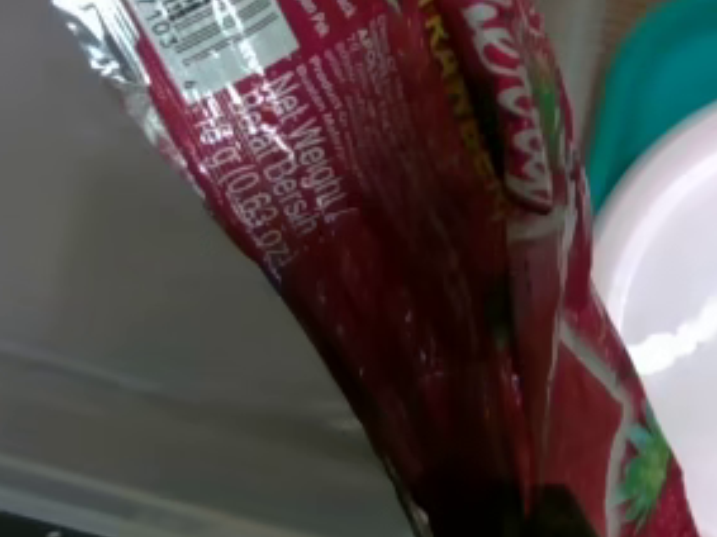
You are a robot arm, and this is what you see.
I want to know how far the spot at pixel (307, 181) is from the camera. Answer in centimetres. No need to be exact. Tell me briefly.
10 centimeters or so.
How far off is the spot at pixel (8, 495) from whoever took this picture? Answer in centimetres. No need to be exact. Tell me briefly.
About 32 centimeters from the camera.
Any idea how far the spot at pixel (46, 520) is from the spot at pixel (611, 201)? Answer in centimetres. No need to be exact. Answer in a sentence.
My estimate is 23 centimeters.
What depth does the camera see the spot at pixel (46, 520) at? Answer in centimetres. No need to be exact. Answer in a sentence.
It's roughly 32 centimeters from the lens.
What's the z-distance of the spot at pixel (611, 201) from the camera? Answer in centimetres. No need to be exact. Tell me briefly.
Somewhere near 27 centimeters.
Where along the depth axis is the spot at pixel (616, 178), counting from the camera? Answer in centimetres. No need to be exact. Answer in a sentence.
Its depth is about 28 centimeters.
